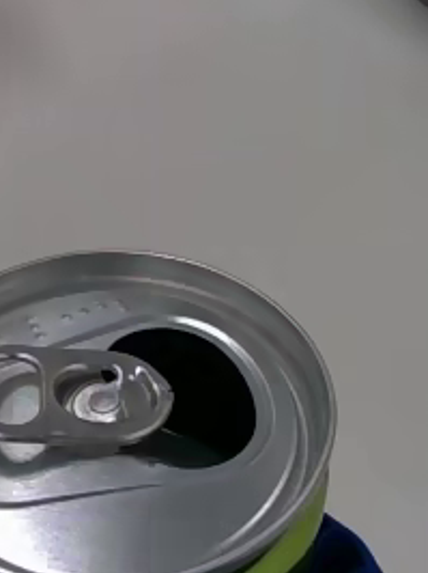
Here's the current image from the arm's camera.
Depth reading at the point at <416, 54>?
A. 20.6 centimetres
B. 84.8 centimetres
C. 172.2 centimetres
D. 41.8 centimetres
D.
Is it the point at <383, 347> or the point at <162, 151> that's farther from the camera?
A. the point at <162, 151>
B. the point at <383, 347>
A.
what is distance of the point at <108, 136> to the camera
A. 43.0 centimetres
B. 20.0 centimetres
A.
Depth to the point at <381, 240>, please.
A. 16.8 centimetres
B. 33.6 centimetres
B.
Given 20 centimetres, is the point at <265, 80> nearer the camera than that?
A. Yes
B. No
B.
Report the depth value at the point at <297, 154>.
A. 79.6 centimetres
B. 38.5 centimetres
C. 114.5 centimetres
D. 55.3 centimetres
B.
How far apart are the point at <265, 80> and the point at <297, 154> in real space, point to point?
A. 17.8 centimetres
B. 6.7 centimetres
C. 10.9 centimetres
B.
